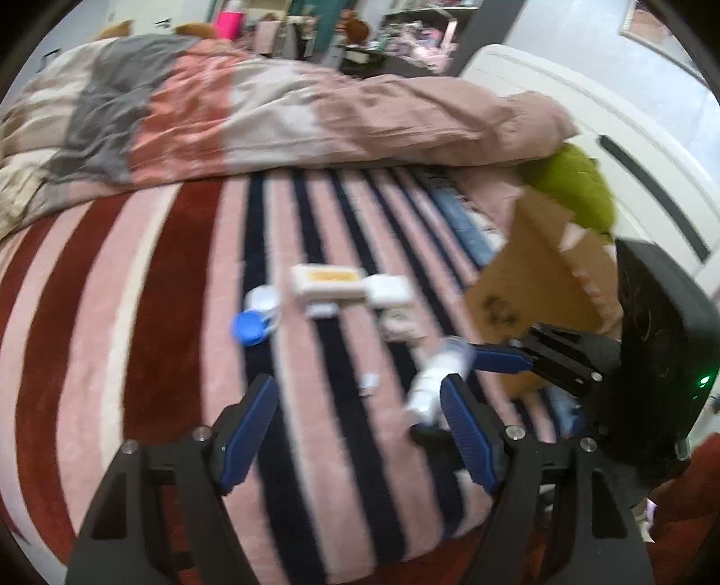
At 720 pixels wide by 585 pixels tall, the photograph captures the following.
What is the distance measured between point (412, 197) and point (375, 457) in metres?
0.455

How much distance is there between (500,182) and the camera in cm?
55.9

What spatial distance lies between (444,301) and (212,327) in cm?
26.9

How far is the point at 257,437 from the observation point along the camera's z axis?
0.285ft

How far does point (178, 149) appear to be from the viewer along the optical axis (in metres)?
0.295

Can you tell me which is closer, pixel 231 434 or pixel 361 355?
pixel 231 434

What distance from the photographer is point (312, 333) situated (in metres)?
0.253

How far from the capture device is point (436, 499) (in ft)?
0.612

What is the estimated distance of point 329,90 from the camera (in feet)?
1.242

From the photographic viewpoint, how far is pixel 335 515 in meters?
0.158

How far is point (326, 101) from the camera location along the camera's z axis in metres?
0.375

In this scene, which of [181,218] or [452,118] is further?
[452,118]

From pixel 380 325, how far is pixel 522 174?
2.281ft

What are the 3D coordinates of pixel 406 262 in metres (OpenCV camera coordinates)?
(0.063, -0.057, 0.363)

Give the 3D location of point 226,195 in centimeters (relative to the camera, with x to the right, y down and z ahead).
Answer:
(-18.6, -15.2, 33.3)

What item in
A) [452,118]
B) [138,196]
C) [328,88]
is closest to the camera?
[138,196]

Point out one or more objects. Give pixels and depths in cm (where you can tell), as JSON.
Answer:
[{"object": "white case", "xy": [389, 290], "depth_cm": 30.2}, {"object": "white door", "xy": [630, 134]}, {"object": "cardboard box", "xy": [540, 288], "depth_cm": 22.5}, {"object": "crumpled duvet", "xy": [269, 107], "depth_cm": 33.7}, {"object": "green plush", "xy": [575, 184], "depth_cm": 50.6}, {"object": "blue-lidded round container", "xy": [252, 326], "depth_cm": 22.0}]

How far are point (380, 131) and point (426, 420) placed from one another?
451 millimetres
